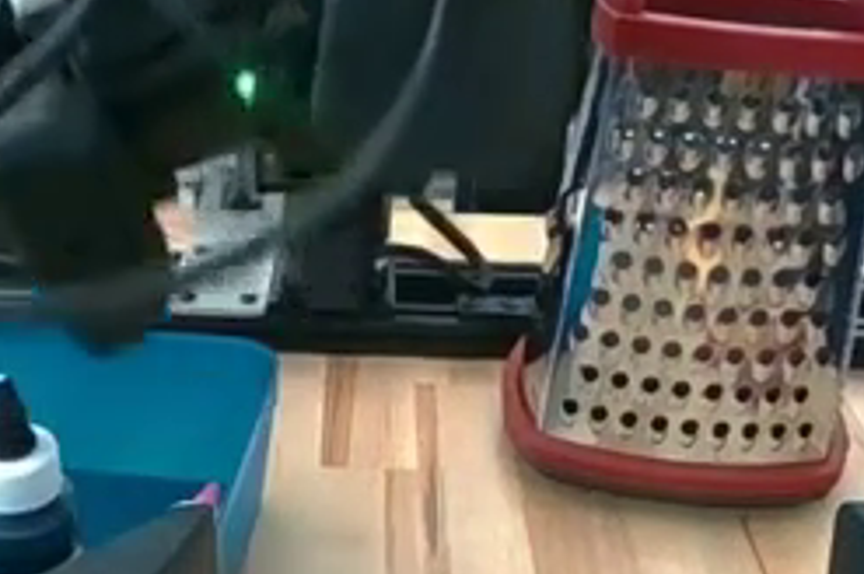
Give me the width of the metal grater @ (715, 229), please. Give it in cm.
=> 12.0 cm.
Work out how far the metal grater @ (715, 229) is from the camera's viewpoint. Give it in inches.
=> 17.4 in.
